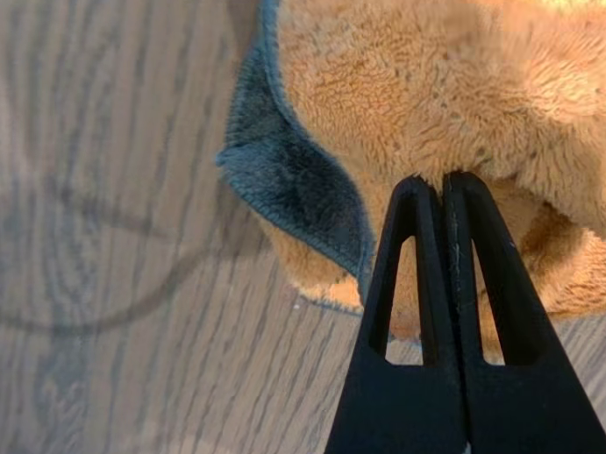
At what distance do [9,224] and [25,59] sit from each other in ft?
0.208

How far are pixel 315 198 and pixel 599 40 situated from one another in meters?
0.092

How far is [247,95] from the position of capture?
0.182 m

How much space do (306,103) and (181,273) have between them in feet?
0.314

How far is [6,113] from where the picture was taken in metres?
0.199

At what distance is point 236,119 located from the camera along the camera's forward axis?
0.187 metres

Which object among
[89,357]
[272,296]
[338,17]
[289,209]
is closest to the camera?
[338,17]

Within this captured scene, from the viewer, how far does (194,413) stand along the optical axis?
25.6 centimetres

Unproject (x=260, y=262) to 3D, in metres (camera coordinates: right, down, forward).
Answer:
(-0.016, 0.013, 0.216)

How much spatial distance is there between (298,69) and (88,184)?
95mm

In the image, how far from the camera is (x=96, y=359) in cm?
24.7

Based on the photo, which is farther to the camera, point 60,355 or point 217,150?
point 60,355

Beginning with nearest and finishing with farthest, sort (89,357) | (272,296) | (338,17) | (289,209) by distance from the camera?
(338,17)
(289,209)
(272,296)
(89,357)

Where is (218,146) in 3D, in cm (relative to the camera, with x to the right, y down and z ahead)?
(-2.8, -2.7, 19.6)

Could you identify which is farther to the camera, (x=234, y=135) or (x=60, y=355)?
(x=60, y=355)

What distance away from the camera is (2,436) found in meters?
0.275

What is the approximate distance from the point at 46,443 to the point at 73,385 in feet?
0.132

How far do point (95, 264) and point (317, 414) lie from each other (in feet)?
0.363

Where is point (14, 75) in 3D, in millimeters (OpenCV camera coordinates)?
(-92, -49, 193)

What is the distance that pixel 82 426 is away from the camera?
0.874ft

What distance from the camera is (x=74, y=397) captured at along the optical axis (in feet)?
0.849

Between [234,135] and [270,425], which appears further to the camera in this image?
[270,425]

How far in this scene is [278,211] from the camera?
17.7cm
